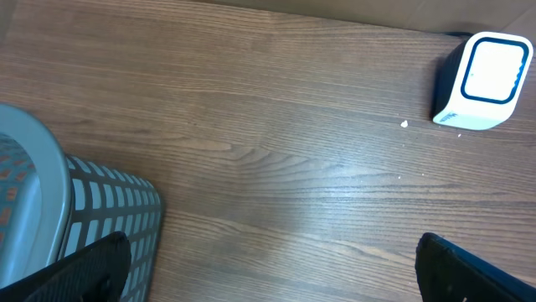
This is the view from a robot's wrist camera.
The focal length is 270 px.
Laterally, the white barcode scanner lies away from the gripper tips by 301 millimeters to the right.
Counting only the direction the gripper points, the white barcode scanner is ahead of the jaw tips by 319 millimeters.
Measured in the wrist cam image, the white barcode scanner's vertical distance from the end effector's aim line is 3 millimeters up.
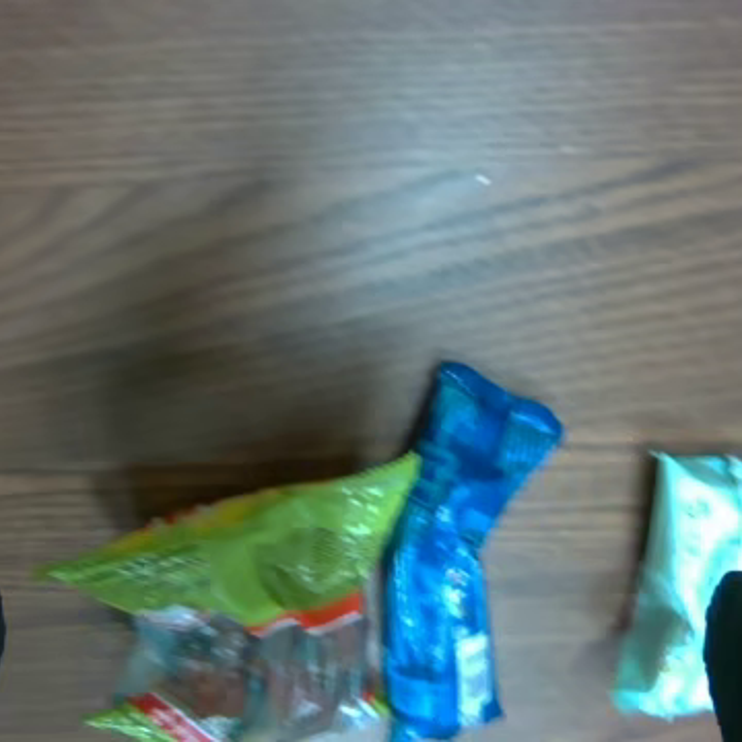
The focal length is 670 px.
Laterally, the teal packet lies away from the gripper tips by 170 millimeters to the right.
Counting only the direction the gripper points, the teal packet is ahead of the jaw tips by 160 millimeters.
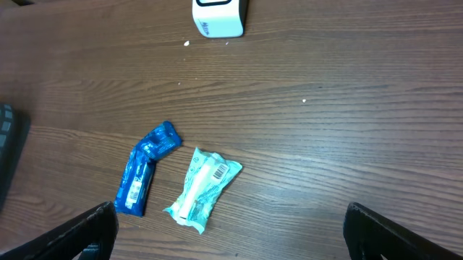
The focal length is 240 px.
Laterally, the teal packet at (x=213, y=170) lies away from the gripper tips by 27 millimeters to the left.
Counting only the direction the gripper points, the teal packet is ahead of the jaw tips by 233 millimeters.
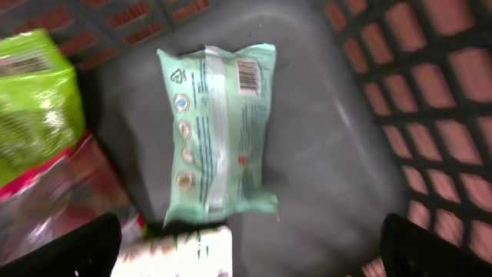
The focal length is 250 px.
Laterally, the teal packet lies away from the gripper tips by 18 millimeters to the left.
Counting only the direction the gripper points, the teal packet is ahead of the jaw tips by 95 millimeters.
